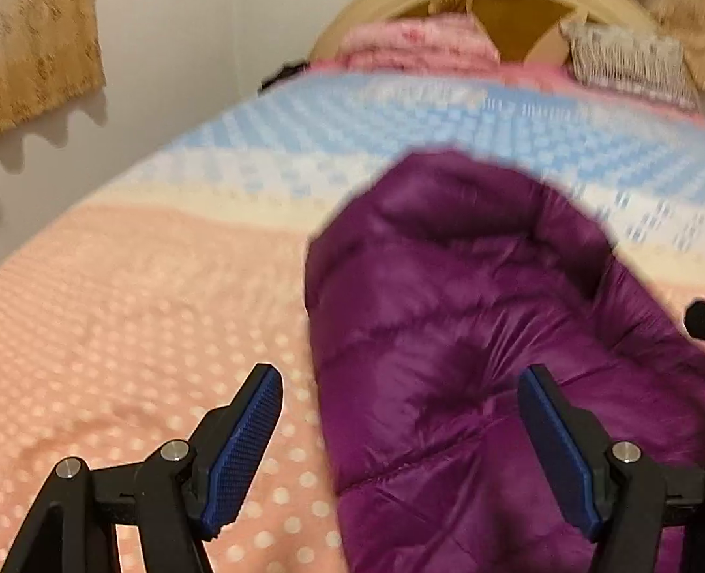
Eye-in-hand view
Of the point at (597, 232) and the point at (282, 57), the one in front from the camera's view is the point at (597, 232).
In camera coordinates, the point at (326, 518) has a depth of 19 cm.
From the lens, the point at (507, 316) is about 18 cm away.
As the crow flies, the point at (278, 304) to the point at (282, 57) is 192 cm.
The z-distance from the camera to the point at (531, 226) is 22 cm.
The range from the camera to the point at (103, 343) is 30 cm.
